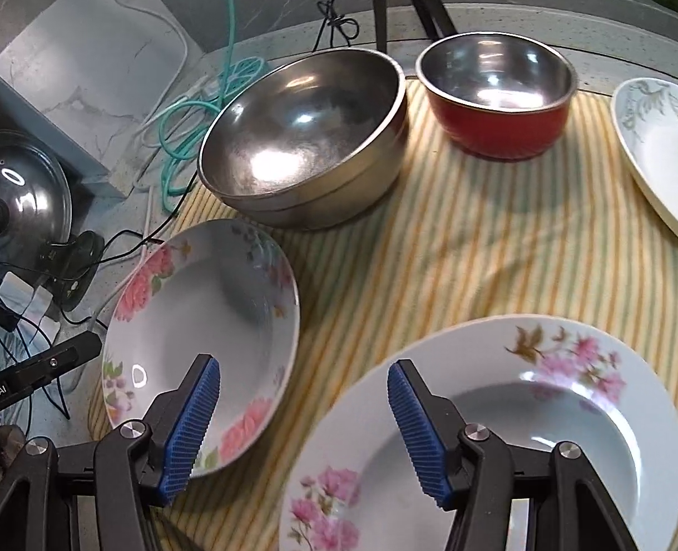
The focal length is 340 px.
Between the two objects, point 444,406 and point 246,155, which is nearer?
point 444,406

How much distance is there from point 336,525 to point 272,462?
0.061 m

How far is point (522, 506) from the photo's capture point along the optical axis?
0.118m

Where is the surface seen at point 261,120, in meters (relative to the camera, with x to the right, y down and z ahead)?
(-0.058, -0.121, 0.244)

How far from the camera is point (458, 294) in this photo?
183 mm

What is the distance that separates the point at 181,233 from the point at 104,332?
20.3 centimetres

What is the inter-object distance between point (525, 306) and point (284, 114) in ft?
0.707

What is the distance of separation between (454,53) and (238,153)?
184 millimetres

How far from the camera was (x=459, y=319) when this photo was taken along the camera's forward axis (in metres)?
0.176

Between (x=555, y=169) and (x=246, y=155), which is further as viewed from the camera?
(x=246, y=155)

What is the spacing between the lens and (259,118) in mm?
243

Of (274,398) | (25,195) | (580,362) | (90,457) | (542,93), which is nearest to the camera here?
(90,457)

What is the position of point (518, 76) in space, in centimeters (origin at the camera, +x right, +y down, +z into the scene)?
(14.0, -14.8, 20.2)

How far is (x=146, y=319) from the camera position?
24.5 cm

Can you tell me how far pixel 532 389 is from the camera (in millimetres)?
133

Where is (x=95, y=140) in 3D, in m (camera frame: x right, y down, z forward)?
(-0.359, -0.206, 0.390)

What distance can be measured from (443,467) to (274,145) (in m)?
0.241

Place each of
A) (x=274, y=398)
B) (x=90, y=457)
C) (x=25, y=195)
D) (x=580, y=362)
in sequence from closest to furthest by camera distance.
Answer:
(x=90, y=457)
(x=580, y=362)
(x=274, y=398)
(x=25, y=195)

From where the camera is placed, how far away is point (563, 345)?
129 mm

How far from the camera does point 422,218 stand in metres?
0.212

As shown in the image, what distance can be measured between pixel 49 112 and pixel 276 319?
18.03 inches

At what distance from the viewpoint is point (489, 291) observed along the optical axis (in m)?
0.176
